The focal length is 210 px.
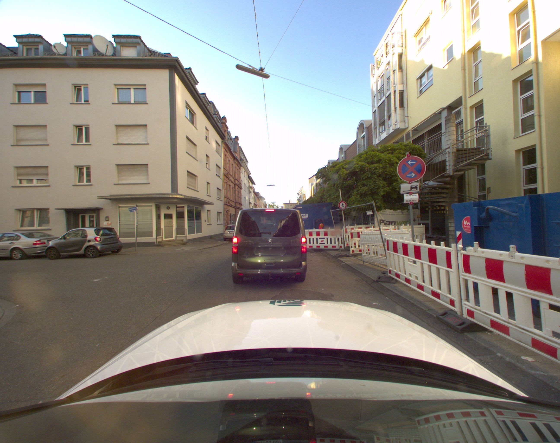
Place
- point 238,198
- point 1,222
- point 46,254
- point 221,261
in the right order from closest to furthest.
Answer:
point 221,261 < point 46,254 < point 1,222 < point 238,198

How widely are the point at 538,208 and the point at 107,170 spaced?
19.5m

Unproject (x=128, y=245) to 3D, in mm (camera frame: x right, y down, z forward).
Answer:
(-10618, 1728, 14334)

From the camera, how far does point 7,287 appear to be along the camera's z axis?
5.82 meters

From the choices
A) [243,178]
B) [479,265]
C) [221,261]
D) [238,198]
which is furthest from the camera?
[243,178]

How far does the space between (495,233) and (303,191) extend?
226 ft

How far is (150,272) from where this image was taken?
688 cm

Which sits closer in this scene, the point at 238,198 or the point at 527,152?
the point at 527,152

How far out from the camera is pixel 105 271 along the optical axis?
24.0 feet

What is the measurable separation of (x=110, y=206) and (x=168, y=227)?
3764 millimetres

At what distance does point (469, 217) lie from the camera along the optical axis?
4.05m

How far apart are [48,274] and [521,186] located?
59.0ft

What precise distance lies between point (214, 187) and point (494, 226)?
75.2 ft

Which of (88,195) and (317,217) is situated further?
(88,195)

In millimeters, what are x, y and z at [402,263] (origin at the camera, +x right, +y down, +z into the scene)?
(2523, 897, 4445)

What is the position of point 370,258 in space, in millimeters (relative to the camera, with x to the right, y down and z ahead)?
(2782, 1196, 6718)

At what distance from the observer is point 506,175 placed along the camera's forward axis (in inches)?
353

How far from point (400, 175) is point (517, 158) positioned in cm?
802

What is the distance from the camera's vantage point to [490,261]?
2499 millimetres

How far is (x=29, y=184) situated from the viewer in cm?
1456

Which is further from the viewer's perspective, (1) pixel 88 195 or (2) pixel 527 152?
(1) pixel 88 195

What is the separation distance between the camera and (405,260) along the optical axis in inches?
178

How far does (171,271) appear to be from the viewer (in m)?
6.91
